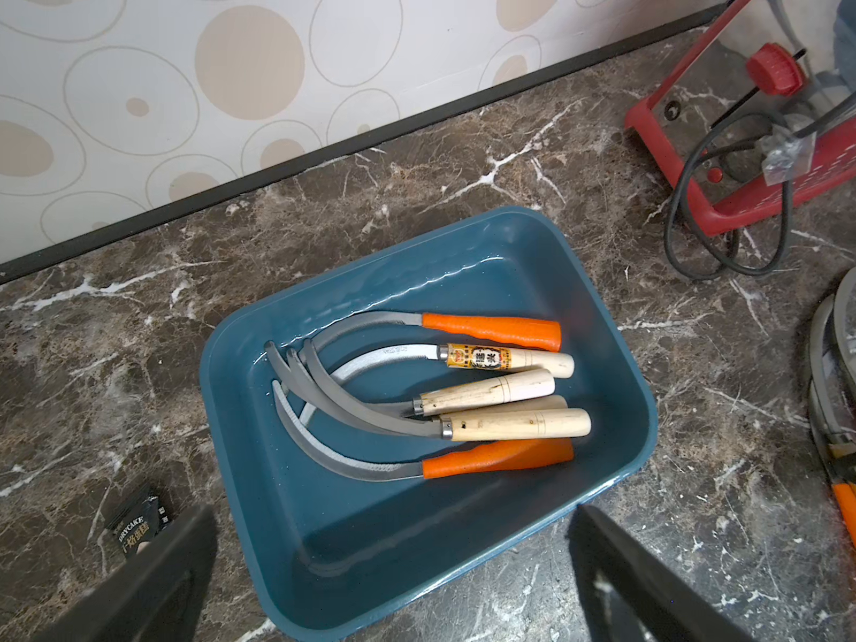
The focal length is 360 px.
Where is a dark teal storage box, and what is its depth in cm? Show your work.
Location: (350, 547)
Opposite edges: (230, 504), (608, 312)
Apparent span = sqrt((608 - 230)^2 + (504 - 312)^2) = 424 px
True span: about 35.0 cm
Depth = focal length * true span / apparent span = 360 * 35.0 / 424 = 29.7 cm
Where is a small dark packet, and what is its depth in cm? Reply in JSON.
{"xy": [139, 520], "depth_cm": 31.0}
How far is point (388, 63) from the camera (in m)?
0.412
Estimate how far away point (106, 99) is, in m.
0.316
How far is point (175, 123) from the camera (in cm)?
36.2
